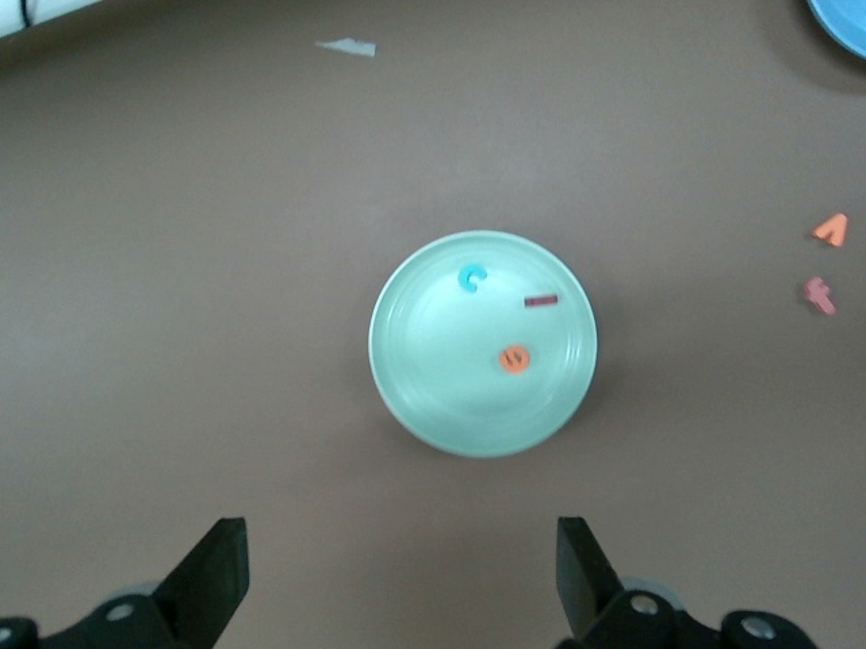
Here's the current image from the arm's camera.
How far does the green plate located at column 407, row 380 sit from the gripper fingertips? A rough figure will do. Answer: 32 cm
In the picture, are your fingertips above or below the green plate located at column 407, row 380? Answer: below
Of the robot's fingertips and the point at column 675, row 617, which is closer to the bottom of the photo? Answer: the point at column 675, row 617
